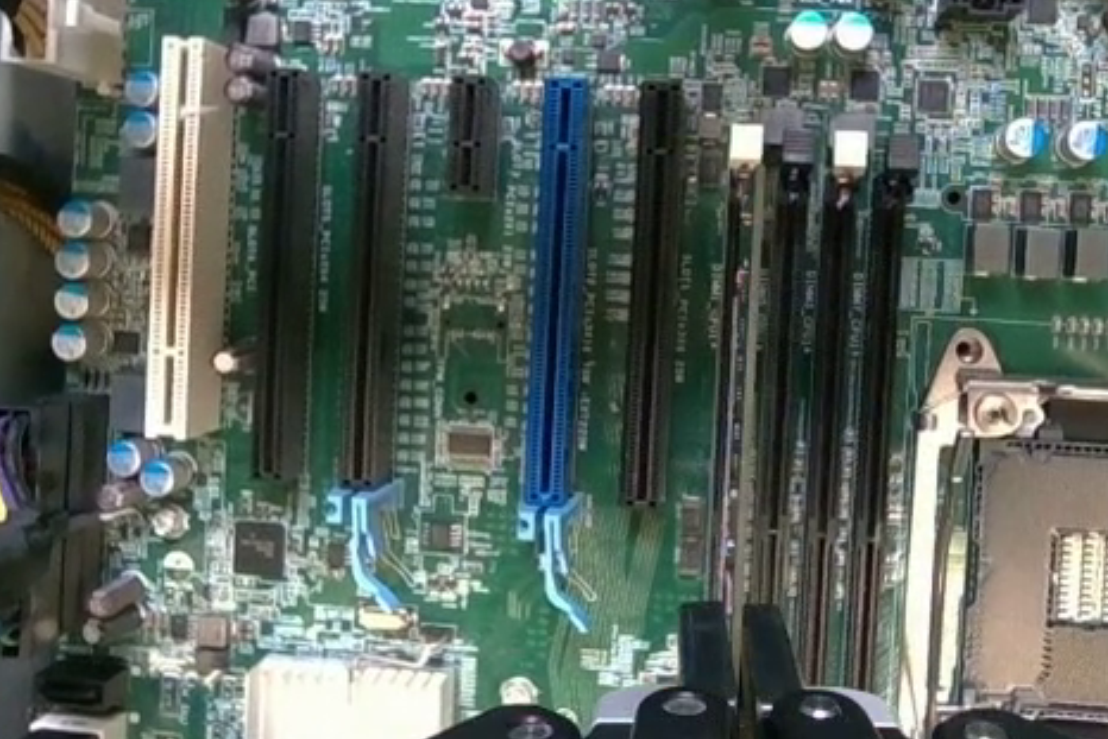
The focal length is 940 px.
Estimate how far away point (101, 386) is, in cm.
21.3
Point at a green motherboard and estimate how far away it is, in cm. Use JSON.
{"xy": [469, 364], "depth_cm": 20.9}
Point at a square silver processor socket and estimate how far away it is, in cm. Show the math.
Pixel: (1087, 566)
Opposite edges: (1085, 717), (1105, 383)
Size in the image = √((1105 - 1085)² + (717 - 383)²) = 335 px
True size ≈ 7.2 cm
Distance = focal length · true size / size in the image = 940 · 7.2 / 335 = 20.2 cm
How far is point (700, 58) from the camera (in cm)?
20.4
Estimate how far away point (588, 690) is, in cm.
20.7
